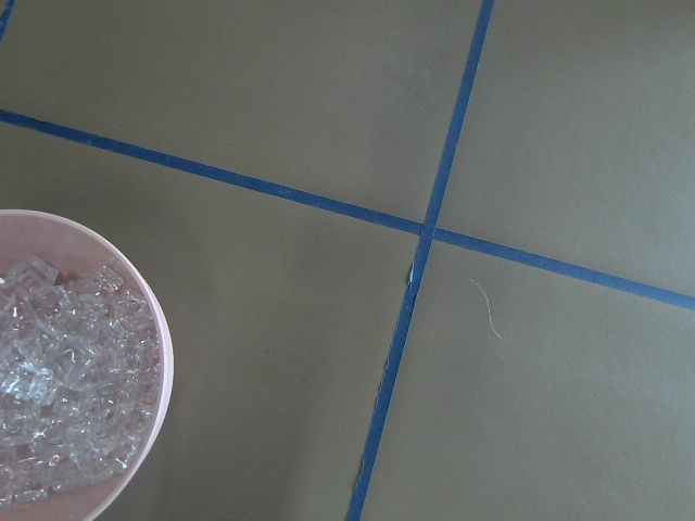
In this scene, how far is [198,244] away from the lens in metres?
0.40

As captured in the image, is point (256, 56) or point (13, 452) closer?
point (13, 452)

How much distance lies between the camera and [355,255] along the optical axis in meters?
0.40

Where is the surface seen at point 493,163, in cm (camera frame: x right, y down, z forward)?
(12.0, -7.9, 41.6)

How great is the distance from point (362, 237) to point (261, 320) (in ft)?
0.34

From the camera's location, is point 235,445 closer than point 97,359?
No

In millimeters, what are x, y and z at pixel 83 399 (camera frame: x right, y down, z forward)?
(-178, 95, 335)

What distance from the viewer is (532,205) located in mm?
410

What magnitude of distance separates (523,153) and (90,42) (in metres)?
0.38

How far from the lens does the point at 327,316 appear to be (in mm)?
391

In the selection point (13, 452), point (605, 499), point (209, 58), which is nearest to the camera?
point (13, 452)

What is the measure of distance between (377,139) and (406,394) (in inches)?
8.14

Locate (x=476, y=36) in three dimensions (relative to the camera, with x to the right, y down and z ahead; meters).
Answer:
(0.111, -0.193, 0.436)

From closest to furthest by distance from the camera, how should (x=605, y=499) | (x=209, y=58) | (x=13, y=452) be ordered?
(x=13, y=452) → (x=605, y=499) → (x=209, y=58)

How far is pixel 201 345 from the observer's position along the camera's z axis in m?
0.39

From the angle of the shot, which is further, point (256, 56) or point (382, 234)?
point (256, 56)

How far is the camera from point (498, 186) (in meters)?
0.41

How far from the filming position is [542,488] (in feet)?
1.22

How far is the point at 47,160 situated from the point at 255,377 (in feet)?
0.81

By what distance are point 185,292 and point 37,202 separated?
0.14 metres

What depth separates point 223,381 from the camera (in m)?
0.38

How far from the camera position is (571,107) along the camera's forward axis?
425mm

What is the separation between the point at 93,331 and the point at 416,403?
9.33 inches
